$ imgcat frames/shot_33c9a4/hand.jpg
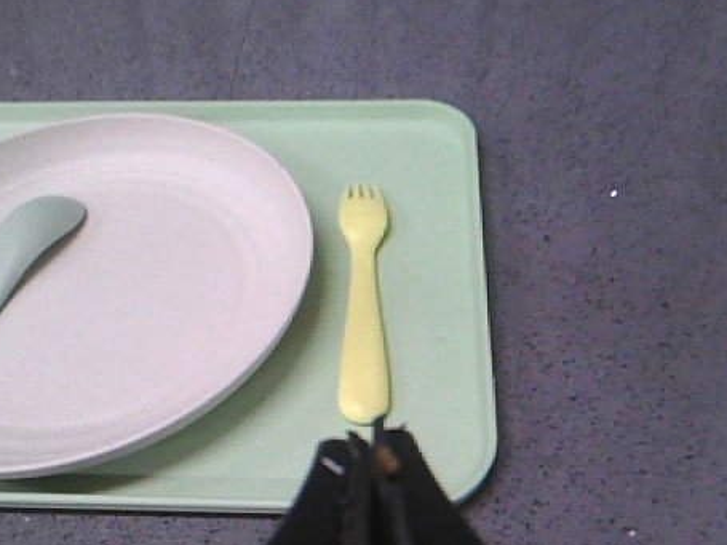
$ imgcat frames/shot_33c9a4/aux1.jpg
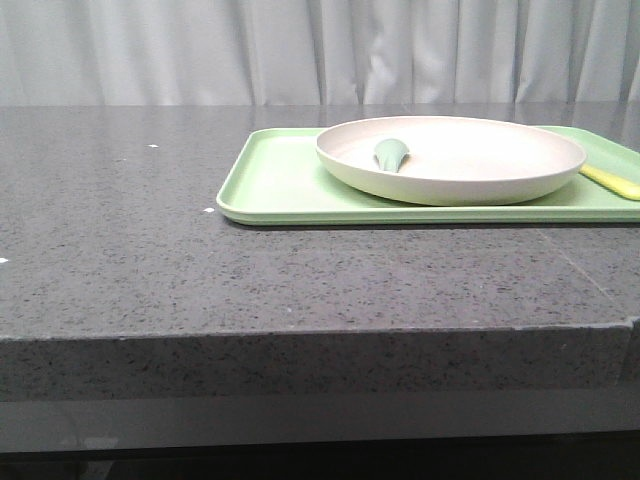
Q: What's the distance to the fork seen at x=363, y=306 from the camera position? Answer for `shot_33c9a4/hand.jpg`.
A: 369 mm
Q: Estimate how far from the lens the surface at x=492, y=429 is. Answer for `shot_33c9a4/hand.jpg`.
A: 313 mm
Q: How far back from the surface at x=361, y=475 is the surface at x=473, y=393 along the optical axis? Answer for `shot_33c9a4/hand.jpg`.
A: 239 mm
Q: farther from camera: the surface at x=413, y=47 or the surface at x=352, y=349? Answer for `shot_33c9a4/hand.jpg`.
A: the surface at x=413, y=47
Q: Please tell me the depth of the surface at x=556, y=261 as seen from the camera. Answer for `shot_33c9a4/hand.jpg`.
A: 394 mm
